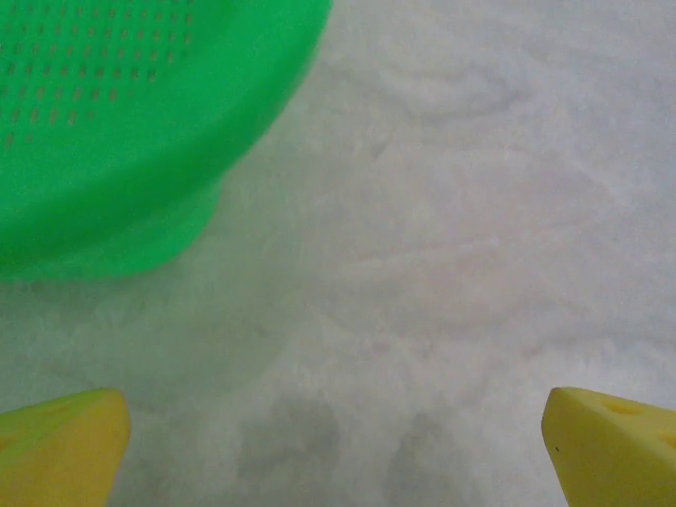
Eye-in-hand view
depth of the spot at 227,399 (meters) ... 0.130
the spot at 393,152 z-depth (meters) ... 0.173
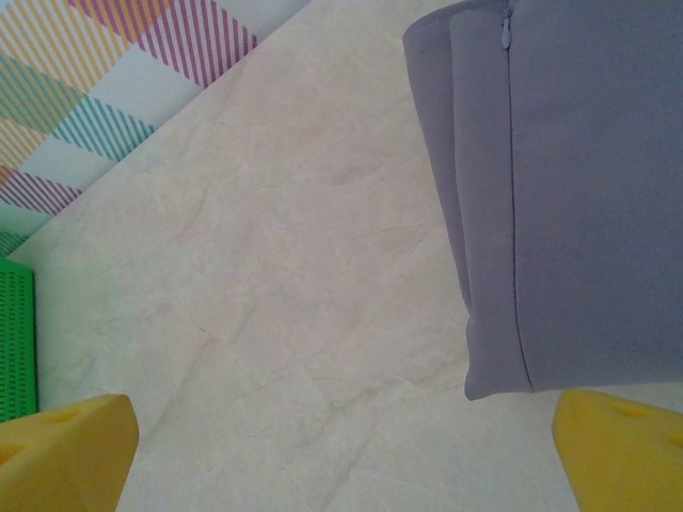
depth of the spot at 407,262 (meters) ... 0.273
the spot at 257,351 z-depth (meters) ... 0.334
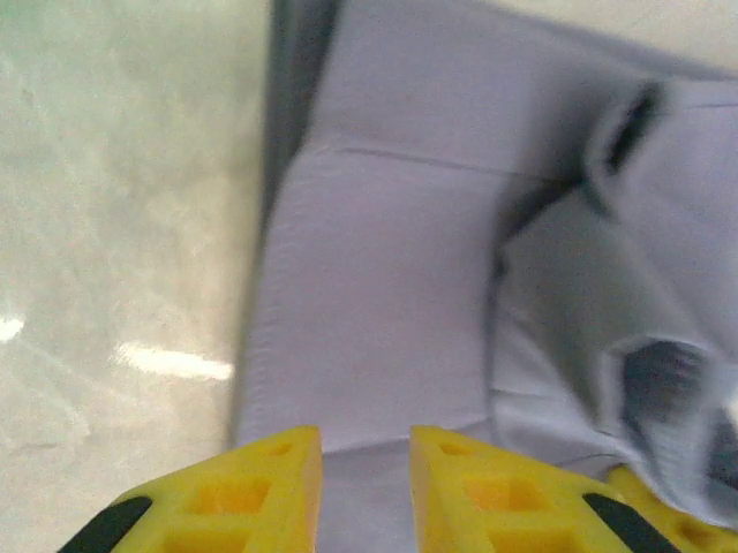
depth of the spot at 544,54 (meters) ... 0.146
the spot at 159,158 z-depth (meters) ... 0.123
